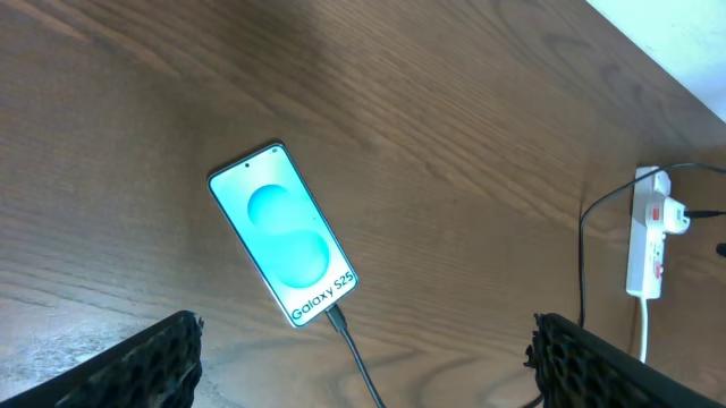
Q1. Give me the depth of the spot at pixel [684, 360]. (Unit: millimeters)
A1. 643

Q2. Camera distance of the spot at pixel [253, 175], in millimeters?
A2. 297

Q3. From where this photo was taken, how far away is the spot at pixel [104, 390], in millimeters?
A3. 63

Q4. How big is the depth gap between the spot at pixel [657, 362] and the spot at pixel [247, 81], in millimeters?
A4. 292

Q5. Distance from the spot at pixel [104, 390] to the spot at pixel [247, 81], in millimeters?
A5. 283

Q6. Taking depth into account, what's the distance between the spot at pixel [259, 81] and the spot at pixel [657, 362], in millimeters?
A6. 733

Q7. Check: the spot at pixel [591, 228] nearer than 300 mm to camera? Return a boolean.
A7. false

